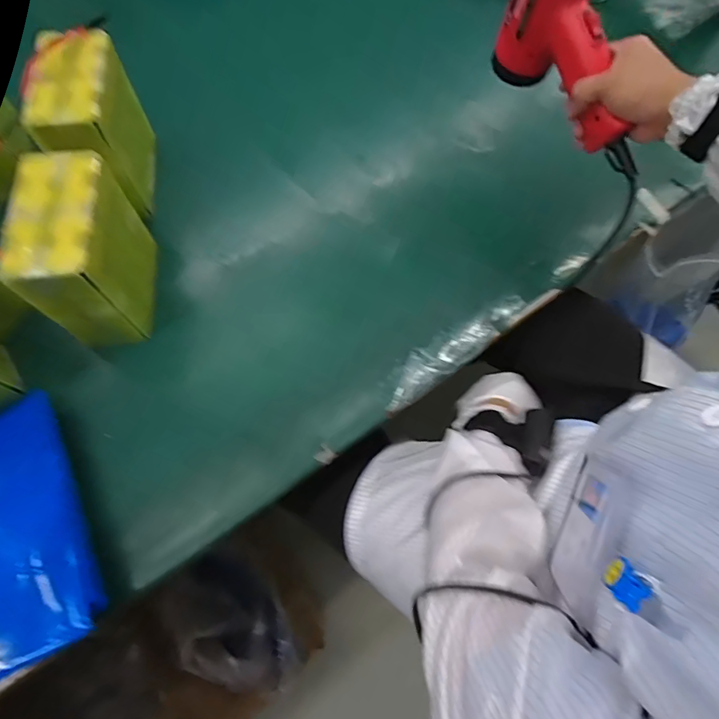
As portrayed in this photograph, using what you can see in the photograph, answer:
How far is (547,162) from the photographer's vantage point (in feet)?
2.006

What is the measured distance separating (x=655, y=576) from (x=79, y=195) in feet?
1.704

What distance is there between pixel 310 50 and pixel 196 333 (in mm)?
445

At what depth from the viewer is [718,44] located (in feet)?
2.431

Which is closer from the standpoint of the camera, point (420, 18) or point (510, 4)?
point (510, 4)

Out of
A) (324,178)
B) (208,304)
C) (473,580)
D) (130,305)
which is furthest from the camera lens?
(324,178)

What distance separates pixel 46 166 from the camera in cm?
42.0

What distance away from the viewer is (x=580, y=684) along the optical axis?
213 mm

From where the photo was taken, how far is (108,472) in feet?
1.530

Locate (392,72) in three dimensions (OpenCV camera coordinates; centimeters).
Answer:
(4.8, -41.8, 65.2)

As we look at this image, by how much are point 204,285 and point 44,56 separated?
280 millimetres

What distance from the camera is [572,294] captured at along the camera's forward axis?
609 mm

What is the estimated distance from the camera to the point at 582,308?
58.8 centimetres

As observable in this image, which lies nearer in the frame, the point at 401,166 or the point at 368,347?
the point at 368,347

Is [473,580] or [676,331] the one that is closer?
[473,580]

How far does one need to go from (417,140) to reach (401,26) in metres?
0.199

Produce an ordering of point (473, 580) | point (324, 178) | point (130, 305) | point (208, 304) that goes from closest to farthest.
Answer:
point (473, 580), point (130, 305), point (208, 304), point (324, 178)

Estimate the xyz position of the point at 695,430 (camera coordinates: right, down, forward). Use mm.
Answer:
(206, 44, 275)

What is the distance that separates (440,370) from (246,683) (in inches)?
25.67

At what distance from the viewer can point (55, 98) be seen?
0.448 metres

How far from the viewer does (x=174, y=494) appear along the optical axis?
0.474 metres

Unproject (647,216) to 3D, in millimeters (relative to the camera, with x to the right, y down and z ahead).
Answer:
(387, -192, 605)

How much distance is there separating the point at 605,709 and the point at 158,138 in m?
0.741
